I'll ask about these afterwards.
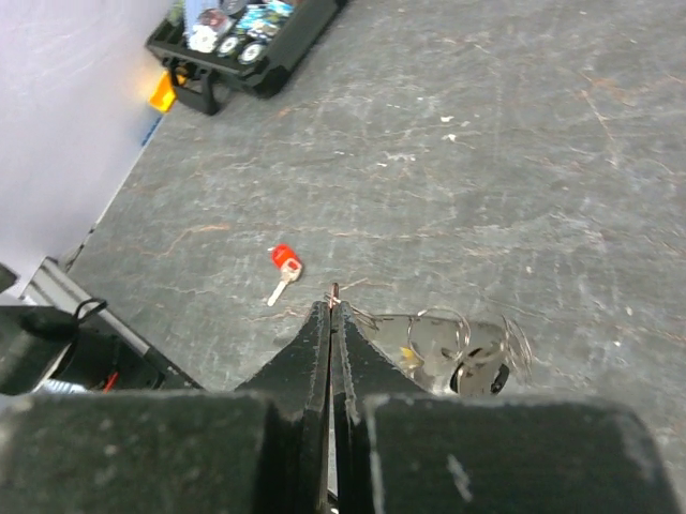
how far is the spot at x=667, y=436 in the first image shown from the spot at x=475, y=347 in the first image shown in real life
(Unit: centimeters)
12.6

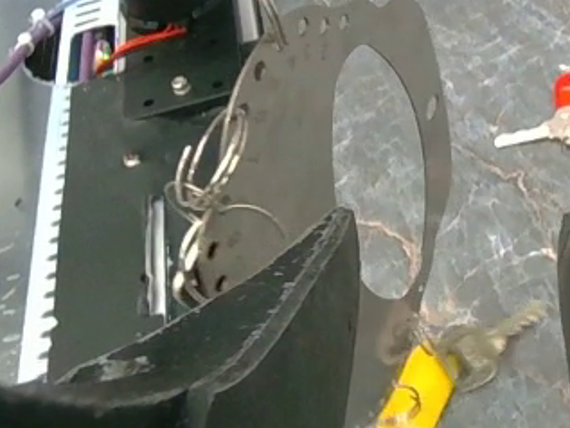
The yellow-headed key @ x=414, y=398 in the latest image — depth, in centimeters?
31.3

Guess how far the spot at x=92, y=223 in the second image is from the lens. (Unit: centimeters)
43.0

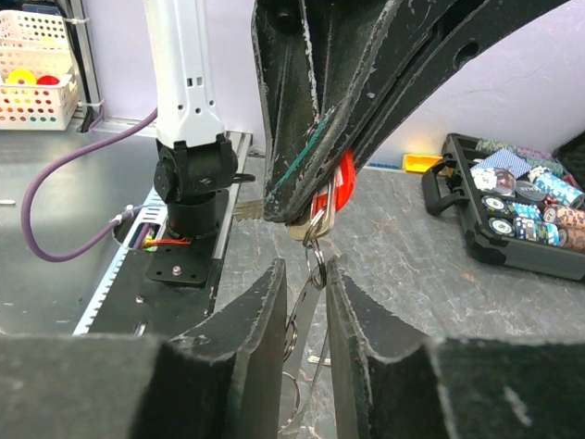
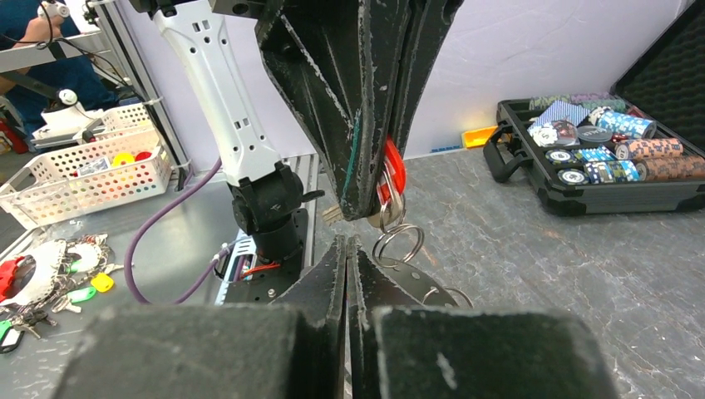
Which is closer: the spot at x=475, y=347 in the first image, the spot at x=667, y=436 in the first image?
spot at x=667, y=436 in the first image

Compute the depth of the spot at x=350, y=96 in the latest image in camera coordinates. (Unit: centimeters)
12.6

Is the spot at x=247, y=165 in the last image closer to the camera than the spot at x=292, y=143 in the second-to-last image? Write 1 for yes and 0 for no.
0

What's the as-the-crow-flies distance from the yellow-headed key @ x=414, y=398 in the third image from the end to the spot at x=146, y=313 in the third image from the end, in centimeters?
13.4

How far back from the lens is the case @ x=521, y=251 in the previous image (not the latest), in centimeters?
53.1

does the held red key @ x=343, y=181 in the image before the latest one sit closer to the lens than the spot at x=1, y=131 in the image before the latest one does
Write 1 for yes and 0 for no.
1

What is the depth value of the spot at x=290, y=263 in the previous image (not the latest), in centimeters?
52.5

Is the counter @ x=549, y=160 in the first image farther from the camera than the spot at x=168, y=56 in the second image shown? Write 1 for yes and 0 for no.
0

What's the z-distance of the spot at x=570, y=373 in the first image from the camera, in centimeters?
31.6

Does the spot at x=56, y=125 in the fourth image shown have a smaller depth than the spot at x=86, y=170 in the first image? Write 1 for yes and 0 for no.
0

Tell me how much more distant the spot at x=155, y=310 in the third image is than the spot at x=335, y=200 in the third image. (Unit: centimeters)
31.0

